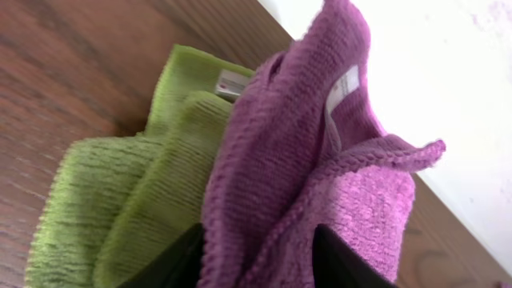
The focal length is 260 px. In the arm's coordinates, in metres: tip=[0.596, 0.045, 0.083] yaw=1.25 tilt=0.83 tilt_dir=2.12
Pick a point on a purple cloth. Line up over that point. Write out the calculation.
Purple cloth: pixel (292, 183)
Spot straight below the gripper: (255, 236)
Gap right in the picture ≈ 0.017 m
Gap up in the picture ≈ 0.019 m
Picture right, in the arm's axes = (cos(yaw), sin(yaw)) = (cos(1.25), sin(1.25)) = (0.315, 0.949)
Picture up, in the arm's axes = (-sin(yaw), cos(yaw)) = (-0.949, 0.315)
Move = gap right × picture right + gap up × picture up = 0.017 × (0.315, 0.949) + 0.019 × (-0.949, 0.315) = (-0.013, 0.022) m
New position = tip + move = (0.596, 0.045) + (-0.013, 0.022) = (0.583, 0.067) m
Length of the move = √((-0.013)² + 0.022²) = 0.026 m
Lined up before the move (within 0.02 m)? 0.026 ≥ 0.02, so no
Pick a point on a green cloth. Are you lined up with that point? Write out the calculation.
Green cloth: pixel (125, 200)
Spot straight below the gripper: (255, 236)
Gap right in the picture ≈ -0.039 m
Gap up in the picture ≈ 0.011 m
Picture right, in the arm's axes = (cos(yaw), sin(yaw)) = (cos(1.25), sin(1.25)) = (0.315, 0.949)
Picture up, in the arm's axes = (-sin(yaw), cos(yaw)) = (-0.949, 0.315)
Move = gap right × picture right + gap up × picture up = -0.039 × (0.315, 0.949) + 0.011 × (-0.949, 0.315) = (-0.023, -0.034) m
New position = tip + move = (0.596, 0.045) + (-0.023, -0.034) = (0.573, 0.011) m
Length of the move = √((-0.023)² + (-0.034)²) = 0.041 m
Lined up (within 0.02 m)? 0.041 ≥ 0.02, so no
